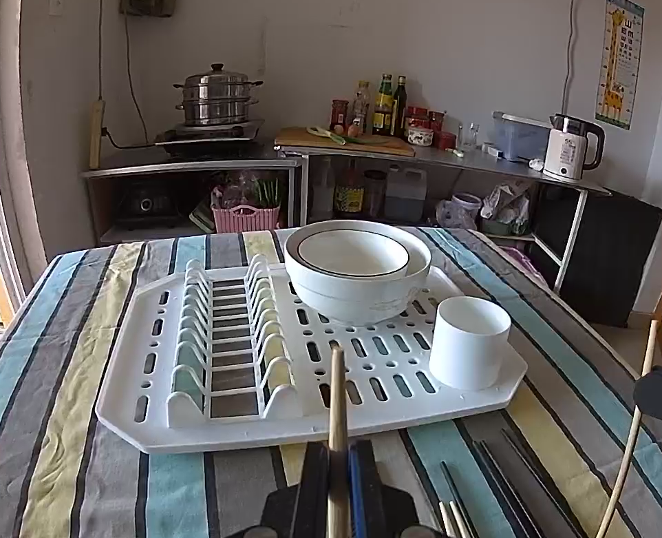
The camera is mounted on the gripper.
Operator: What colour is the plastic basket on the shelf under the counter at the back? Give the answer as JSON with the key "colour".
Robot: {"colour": "pink"}
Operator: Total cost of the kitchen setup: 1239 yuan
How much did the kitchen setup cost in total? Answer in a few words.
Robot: 1239 yuan
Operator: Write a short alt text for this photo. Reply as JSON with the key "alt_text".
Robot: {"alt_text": "A gripper holding a stick in front of a dish rack with bowls and a cup, in a kitchen"}
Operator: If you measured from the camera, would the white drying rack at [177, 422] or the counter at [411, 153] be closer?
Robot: white drying rack
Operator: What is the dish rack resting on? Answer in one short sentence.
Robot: It is resting on a table covered with a striped cloth.
